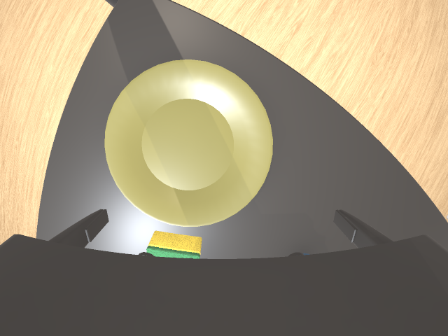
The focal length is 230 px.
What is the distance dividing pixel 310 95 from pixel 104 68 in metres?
0.233

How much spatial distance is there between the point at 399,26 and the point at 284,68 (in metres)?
1.451

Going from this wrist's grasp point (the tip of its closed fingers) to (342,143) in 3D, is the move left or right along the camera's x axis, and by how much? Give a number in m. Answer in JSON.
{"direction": "right", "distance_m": 0.144}

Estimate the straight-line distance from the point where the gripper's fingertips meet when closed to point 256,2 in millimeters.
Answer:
1172

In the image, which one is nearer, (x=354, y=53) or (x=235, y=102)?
(x=235, y=102)

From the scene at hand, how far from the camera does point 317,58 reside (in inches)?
38.97

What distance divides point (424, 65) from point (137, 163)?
1.732 metres

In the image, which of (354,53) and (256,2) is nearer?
(256,2)

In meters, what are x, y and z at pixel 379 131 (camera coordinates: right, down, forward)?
(0.899, -0.213, 1.099)

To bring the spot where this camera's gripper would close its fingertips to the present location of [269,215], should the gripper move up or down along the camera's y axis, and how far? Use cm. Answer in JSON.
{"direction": "down", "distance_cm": 3.6}

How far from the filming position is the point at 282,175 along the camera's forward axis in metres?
0.257

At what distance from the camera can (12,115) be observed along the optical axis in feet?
3.286

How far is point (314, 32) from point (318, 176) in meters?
1.040

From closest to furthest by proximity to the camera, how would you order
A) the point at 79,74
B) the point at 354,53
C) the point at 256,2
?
the point at 79,74 < the point at 256,2 < the point at 354,53

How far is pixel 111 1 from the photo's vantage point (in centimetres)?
22.8

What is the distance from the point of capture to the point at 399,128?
3.594ft

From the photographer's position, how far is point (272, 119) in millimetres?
239

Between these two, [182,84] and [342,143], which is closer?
[182,84]

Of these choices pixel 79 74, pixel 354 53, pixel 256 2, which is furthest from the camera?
pixel 354 53

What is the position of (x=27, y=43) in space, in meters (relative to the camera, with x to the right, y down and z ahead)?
(-1.212, -0.767, 0.883)

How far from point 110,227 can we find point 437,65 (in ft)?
6.375

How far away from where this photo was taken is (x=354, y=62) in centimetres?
99.1

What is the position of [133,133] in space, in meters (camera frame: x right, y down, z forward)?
(-0.098, -0.037, 0.231)

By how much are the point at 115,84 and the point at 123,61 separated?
0.093 feet

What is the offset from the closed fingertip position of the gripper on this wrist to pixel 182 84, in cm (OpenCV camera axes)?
(-4.0, -10.7, 11.7)

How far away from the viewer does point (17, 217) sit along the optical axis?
1.207 meters

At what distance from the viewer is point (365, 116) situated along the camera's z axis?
1075mm
